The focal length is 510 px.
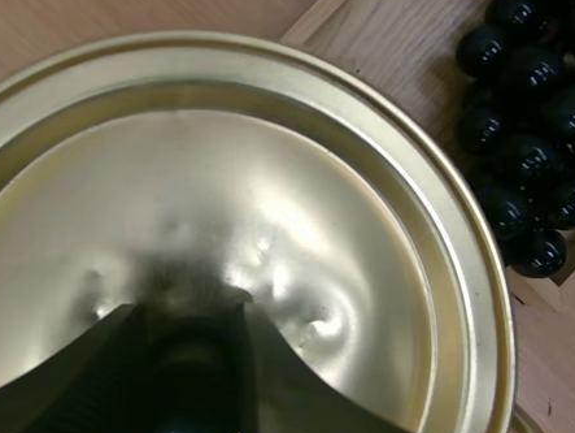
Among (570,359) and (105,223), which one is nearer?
(105,223)

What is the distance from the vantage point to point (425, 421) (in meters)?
0.147

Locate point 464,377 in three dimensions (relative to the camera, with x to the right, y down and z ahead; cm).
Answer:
(4.7, 4.3, 14.2)

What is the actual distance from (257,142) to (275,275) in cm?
3.7

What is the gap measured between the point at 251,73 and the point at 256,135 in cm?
1.7

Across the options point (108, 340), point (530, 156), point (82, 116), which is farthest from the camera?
point (530, 156)

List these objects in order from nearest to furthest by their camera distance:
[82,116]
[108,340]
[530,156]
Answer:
1. [108,340]
2. [82,116]
3. [530,156]

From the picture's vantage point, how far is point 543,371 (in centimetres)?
24.3

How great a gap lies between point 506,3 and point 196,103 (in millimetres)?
143

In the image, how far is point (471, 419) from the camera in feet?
0.462

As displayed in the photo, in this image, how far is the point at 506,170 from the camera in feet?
0.614

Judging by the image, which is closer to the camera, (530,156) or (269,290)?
(269,290)

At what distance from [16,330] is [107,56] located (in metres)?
0.076

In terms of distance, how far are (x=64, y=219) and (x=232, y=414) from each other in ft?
0.219

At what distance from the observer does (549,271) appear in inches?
7.84

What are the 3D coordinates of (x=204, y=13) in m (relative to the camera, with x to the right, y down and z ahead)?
(-0.037, -0.091, 0.221)

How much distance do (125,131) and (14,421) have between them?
8.2cm

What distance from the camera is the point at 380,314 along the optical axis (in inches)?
5.87

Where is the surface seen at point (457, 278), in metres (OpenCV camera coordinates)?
(0.045, 0.016, 0.140)

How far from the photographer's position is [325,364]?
0.490 ft

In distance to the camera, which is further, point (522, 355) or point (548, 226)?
point (522, 355)

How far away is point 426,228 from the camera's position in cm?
14.1

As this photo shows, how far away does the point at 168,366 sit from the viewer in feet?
0.389
